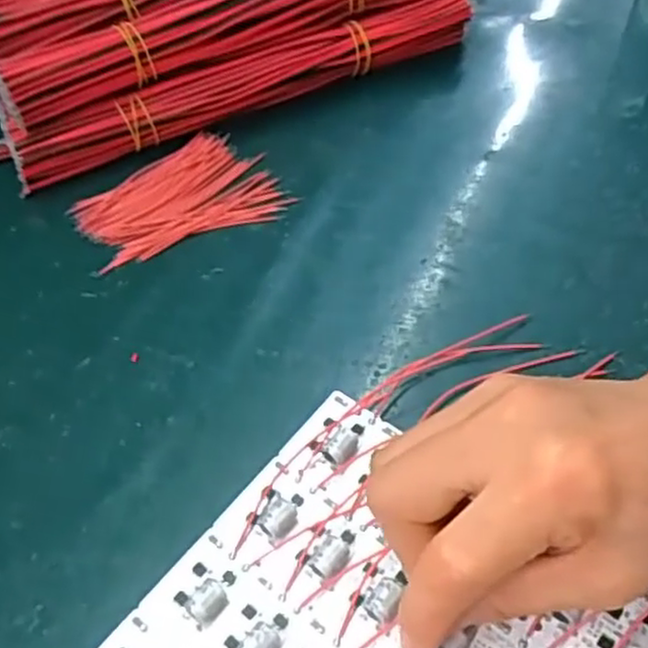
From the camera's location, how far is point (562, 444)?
0.193m

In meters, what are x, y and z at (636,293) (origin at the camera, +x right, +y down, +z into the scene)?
(0.146, -0.014, 0.341)

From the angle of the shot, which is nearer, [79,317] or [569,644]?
[569,644]

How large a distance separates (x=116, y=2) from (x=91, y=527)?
29.9cm

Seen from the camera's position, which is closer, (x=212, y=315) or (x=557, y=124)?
(x=212, y=315)

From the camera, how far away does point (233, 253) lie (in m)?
0.381

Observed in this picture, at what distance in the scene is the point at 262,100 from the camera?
44.6cm

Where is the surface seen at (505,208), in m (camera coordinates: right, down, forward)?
(0.095, -0.061, 0.383)

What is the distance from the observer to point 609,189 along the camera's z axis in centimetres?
38.9

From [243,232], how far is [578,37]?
0.261m

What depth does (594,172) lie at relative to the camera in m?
0.398

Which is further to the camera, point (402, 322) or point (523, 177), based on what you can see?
point (523, 177)

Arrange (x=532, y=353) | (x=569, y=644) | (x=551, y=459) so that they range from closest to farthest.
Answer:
(x=551, y=459), (x=569, y=644), (x=532, y=353)

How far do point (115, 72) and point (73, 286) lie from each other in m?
0.130

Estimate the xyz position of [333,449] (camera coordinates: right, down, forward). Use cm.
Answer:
(0.4, 5.0, 28.9)

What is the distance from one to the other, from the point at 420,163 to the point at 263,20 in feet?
0.427

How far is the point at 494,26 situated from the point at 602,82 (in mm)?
86

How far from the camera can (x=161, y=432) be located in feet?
1.025

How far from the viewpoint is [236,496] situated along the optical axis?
287mm

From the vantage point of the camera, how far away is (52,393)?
0.329 metres

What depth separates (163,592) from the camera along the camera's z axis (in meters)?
0.264

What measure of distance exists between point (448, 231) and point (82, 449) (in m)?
0.209

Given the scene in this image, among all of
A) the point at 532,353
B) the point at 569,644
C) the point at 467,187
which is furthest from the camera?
the point at 467,187
